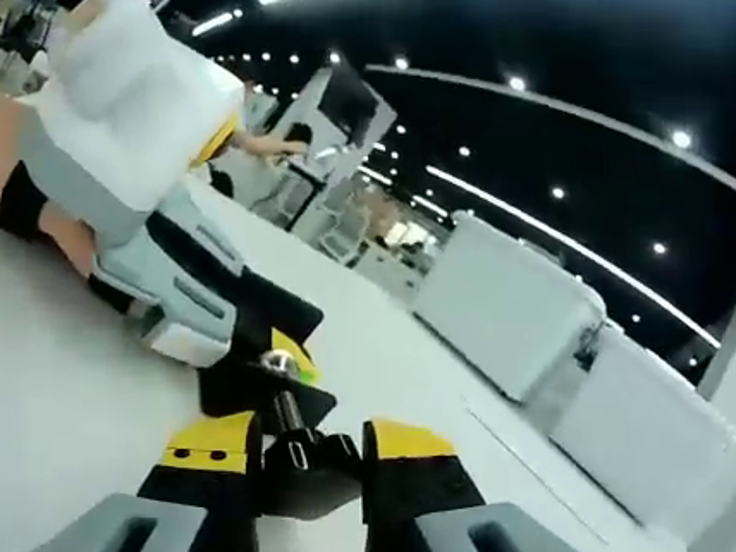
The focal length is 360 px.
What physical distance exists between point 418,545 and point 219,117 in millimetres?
132

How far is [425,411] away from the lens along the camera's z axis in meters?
0.331

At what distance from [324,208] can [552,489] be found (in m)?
2.980

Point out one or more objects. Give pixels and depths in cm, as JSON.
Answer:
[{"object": "knob", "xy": [301, 463], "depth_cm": 9.1}, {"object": "bins", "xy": [508, 303], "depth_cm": 73.3}, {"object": "fixture", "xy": [293, 415], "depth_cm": 12.2}]

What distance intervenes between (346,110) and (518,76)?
1.938 metres

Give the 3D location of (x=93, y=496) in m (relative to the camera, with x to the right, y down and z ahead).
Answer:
(-0.073, 0.066, 0.066)

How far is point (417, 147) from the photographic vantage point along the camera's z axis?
4.915 meters

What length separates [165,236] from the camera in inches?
5.57

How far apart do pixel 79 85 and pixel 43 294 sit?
95 millimetres

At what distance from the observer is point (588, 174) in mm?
3463

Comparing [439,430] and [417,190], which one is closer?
[439,430]

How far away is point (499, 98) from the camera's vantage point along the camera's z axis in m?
3.473

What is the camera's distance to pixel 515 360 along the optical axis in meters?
0.698

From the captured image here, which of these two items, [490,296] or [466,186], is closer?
[490,296]

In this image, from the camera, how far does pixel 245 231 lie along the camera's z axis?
47.0cm

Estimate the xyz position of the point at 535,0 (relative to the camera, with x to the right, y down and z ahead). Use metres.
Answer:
(1.333, -1.937, 1.877)

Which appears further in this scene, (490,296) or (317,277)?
(490,296)

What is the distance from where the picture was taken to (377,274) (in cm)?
305.0
